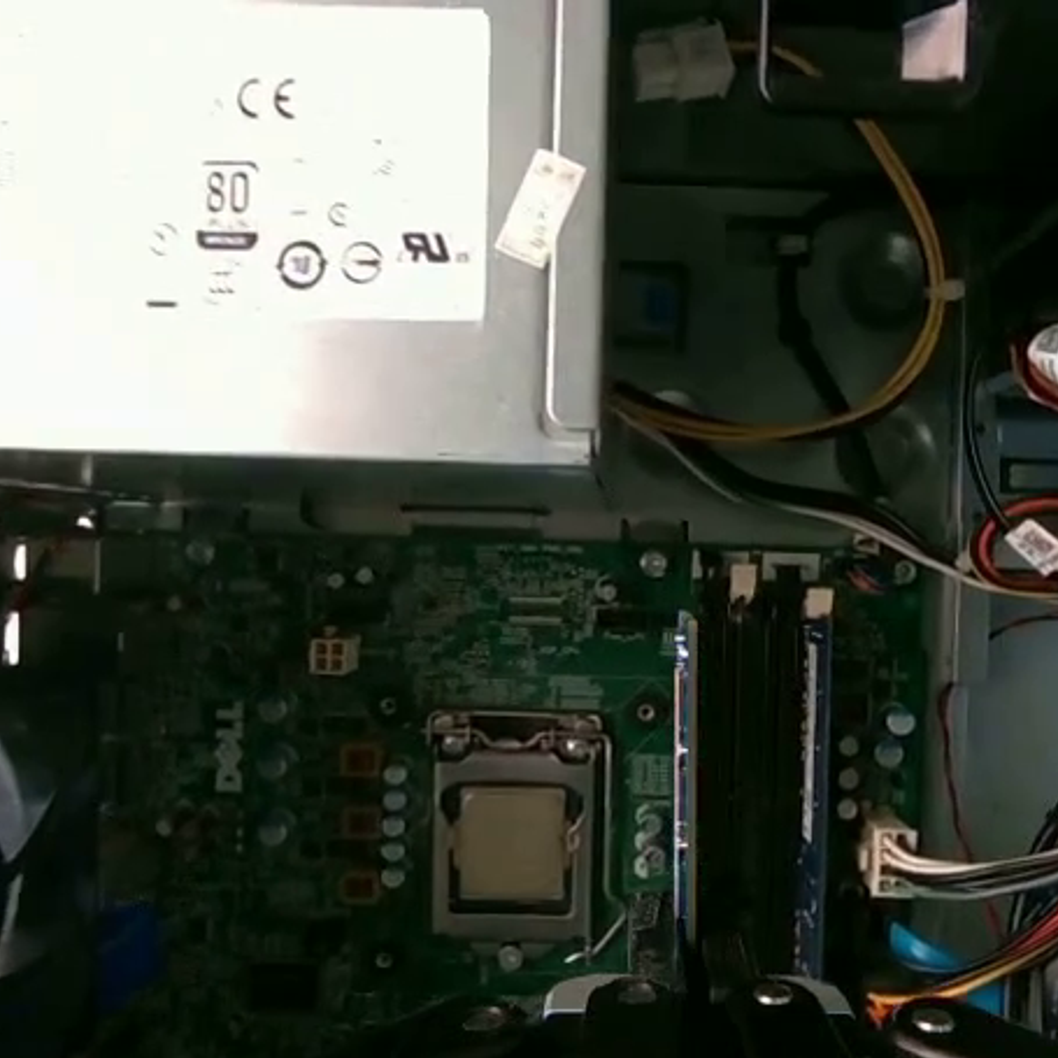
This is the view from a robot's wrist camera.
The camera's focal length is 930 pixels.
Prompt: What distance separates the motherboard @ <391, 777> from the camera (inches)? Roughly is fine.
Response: It's roughly 10 in from the lens.

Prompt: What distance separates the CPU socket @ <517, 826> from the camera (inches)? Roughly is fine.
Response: It's roughly 10 in from the lens.

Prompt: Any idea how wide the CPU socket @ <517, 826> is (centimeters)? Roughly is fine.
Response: Looks like 5 cm.

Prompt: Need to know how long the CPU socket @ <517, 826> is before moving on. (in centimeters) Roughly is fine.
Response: About 7 cm.

